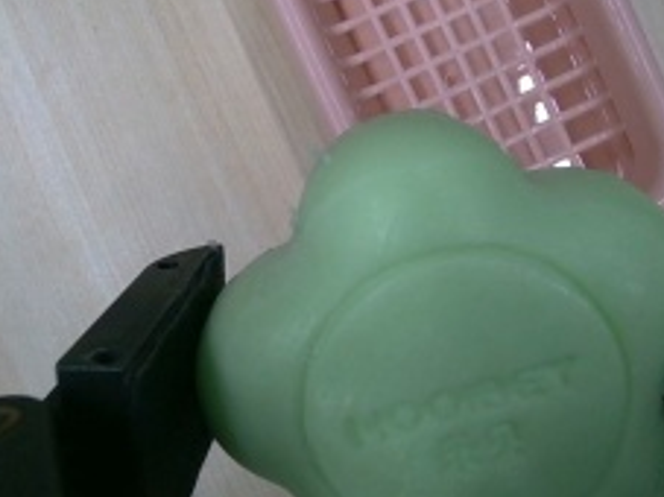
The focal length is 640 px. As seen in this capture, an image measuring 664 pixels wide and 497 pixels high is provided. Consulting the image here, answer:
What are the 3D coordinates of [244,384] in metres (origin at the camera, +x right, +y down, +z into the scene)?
(-0.010, 0.015, 0.073)

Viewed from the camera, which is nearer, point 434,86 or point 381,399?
point 381,399

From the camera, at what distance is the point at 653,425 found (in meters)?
0.07

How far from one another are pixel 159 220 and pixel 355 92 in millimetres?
71

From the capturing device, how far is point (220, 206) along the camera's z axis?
0.641 feet

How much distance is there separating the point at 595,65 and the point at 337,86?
0.07m

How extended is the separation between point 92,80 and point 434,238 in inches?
6.34

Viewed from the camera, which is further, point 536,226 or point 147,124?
point 147,124

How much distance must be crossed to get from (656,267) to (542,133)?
11.7 cm

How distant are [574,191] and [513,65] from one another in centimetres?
11.7

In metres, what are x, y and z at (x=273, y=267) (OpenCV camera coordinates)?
(-0.007, 0.002, 0.075)

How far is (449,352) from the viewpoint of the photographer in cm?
6.7

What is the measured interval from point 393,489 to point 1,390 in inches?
6.57

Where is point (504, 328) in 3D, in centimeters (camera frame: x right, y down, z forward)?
(1.8, 0.8, 6.6)

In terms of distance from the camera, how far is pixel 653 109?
16.2 centimetres

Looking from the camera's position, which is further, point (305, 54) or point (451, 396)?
point (305, 54)

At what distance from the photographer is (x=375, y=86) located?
0.18m

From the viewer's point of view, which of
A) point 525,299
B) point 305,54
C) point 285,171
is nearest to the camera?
point 525,299

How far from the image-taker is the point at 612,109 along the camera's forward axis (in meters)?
0.17

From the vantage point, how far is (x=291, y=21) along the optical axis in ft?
0.53

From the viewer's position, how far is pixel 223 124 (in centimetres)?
19.5

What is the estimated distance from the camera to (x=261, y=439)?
0.243 feet

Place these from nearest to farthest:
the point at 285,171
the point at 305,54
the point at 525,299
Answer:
the point at 525,299 → the point at 305,54 → the point at 285,171
